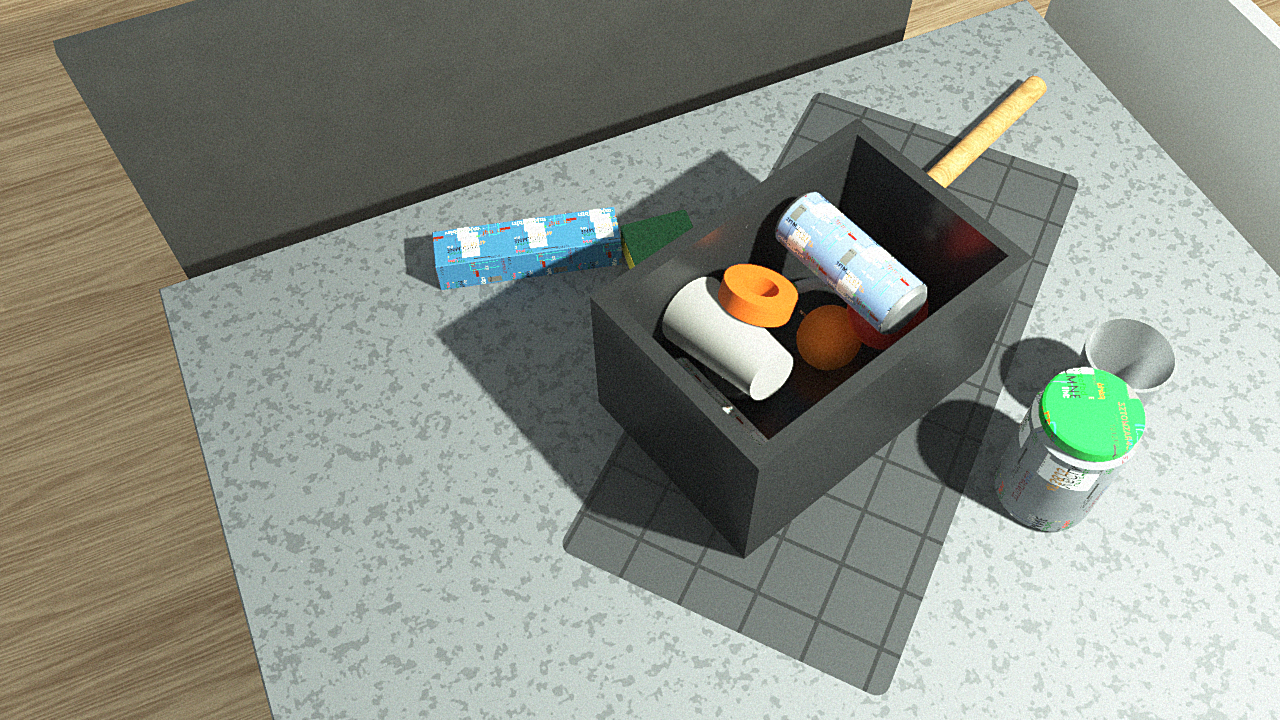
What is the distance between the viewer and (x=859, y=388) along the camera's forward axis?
0.866 meters

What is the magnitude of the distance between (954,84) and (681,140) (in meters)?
0.314

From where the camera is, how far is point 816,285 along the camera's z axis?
1.004 metres

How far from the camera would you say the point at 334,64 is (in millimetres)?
1272

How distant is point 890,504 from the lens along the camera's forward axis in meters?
1.001

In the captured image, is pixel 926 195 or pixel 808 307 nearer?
pixel 926 195

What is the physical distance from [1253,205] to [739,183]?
0.536 meters

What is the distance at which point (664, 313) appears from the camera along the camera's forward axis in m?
0.992

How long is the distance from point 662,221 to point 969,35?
46.2 centimetres

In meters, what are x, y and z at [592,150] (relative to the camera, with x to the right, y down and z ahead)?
(-0.051, -0.224, 1.223)

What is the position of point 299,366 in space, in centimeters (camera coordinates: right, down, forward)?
(-32.2, 0.6, 108.3)

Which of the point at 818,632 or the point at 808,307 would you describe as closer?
the point at 818,632

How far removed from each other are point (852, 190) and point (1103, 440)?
0.326 m

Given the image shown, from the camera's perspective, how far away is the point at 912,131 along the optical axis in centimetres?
123.1

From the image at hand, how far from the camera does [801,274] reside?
1.129m

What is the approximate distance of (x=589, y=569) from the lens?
0.972 metres

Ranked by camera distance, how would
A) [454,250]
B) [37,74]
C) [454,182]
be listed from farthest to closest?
[37,74], [454,182], [454,250]

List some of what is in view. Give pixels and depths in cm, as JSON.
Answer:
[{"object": "cup", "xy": [725, 340], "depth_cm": 94.6}, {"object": "jar", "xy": [1069, 448], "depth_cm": 87.4}]
